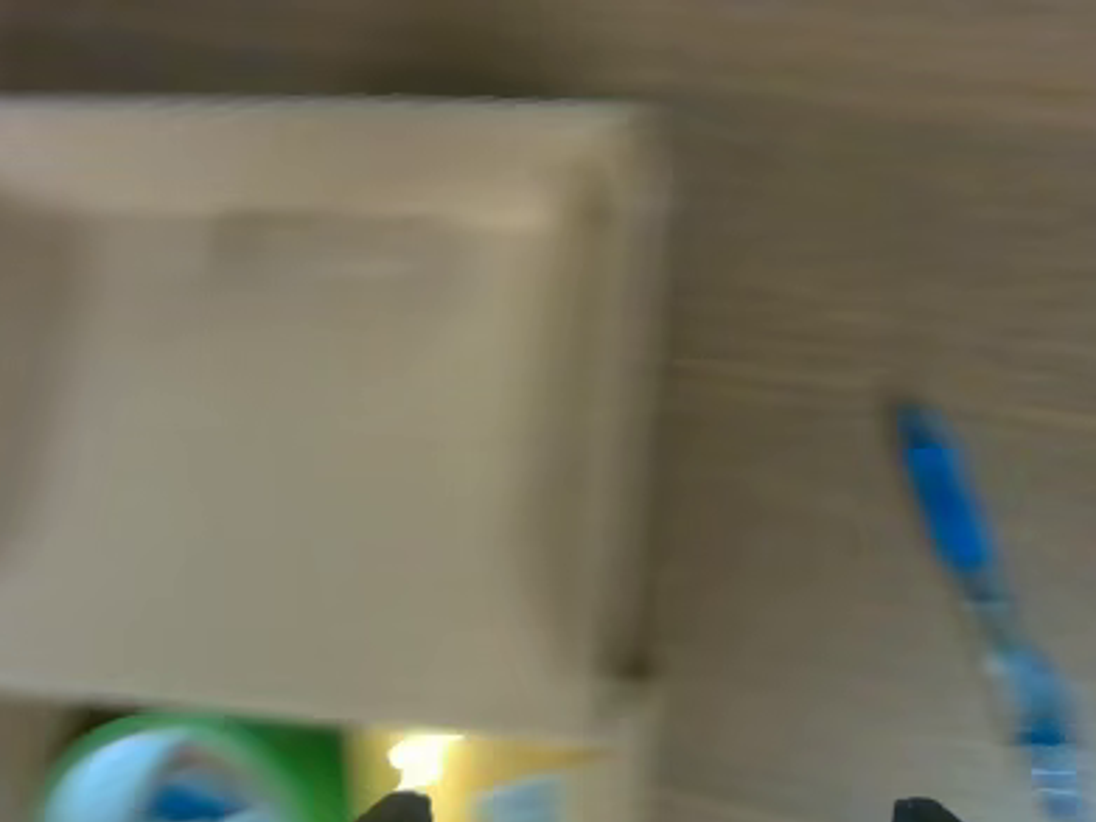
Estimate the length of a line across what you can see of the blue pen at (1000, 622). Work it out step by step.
Actual size ≈ 14.3 cm
Edges: (911, 407), (1080, 813)
Size in the image = √((1080 − 911)² + (813 − 407)²) = 440 px
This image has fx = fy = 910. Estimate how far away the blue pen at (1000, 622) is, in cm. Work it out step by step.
Distance = focal length × actual size / size in the image = 910 × 14.3 / 440 = 29.6 cm
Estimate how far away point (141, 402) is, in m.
0.238
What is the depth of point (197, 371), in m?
0.238
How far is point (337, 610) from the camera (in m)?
0.222
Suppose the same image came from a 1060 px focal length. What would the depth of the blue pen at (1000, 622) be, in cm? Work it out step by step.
Distance = focal length × actual size / size in the image = 1060 × 14.3 / 440 = 34.5 cm
